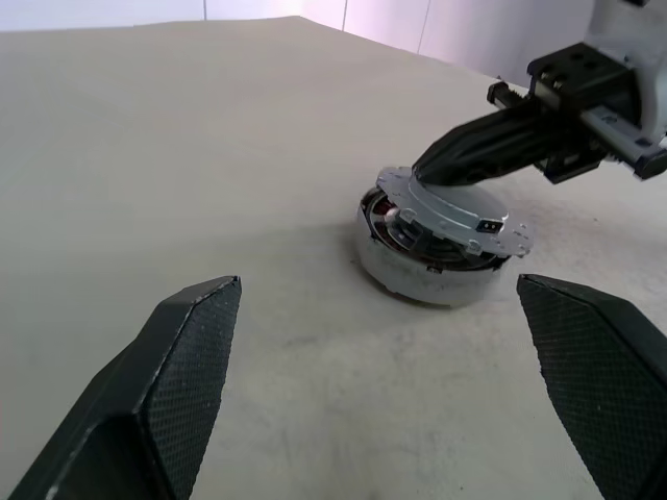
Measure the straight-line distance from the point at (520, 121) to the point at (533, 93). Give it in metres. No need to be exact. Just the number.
0.02
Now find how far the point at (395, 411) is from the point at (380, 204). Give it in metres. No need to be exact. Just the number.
0.12
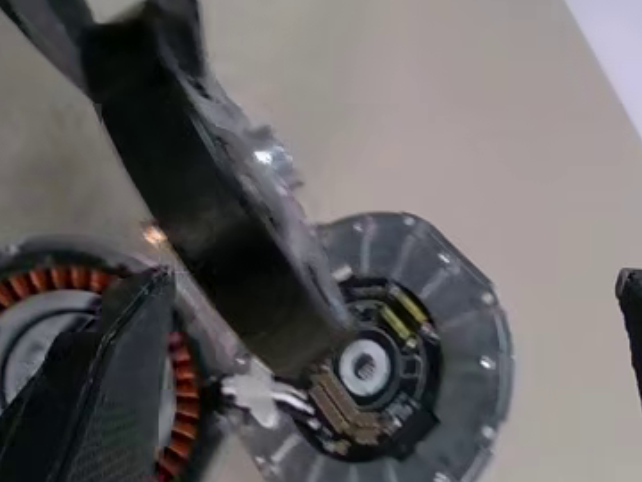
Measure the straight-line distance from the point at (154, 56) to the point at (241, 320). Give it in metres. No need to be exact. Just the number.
0.05
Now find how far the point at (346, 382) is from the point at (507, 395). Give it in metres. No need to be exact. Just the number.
0.04
